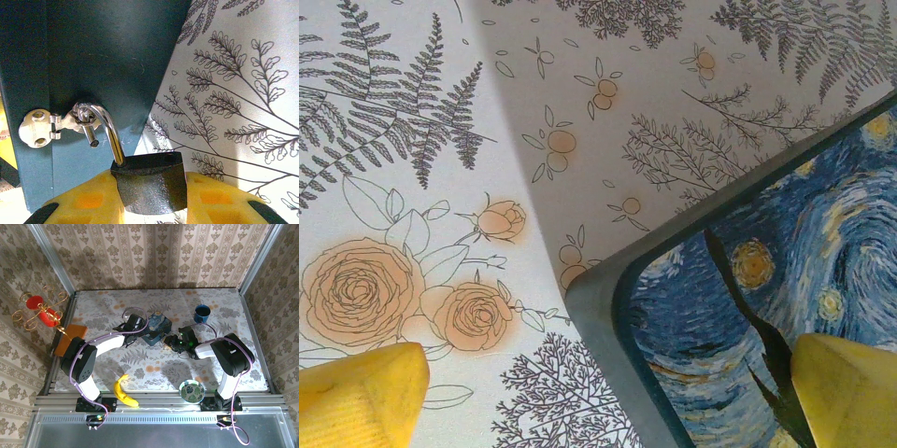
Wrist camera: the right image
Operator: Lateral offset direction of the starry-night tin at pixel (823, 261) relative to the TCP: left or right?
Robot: Looks like right.
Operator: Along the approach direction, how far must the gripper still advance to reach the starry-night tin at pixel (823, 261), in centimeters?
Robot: Roughly 1.7 centimeters.
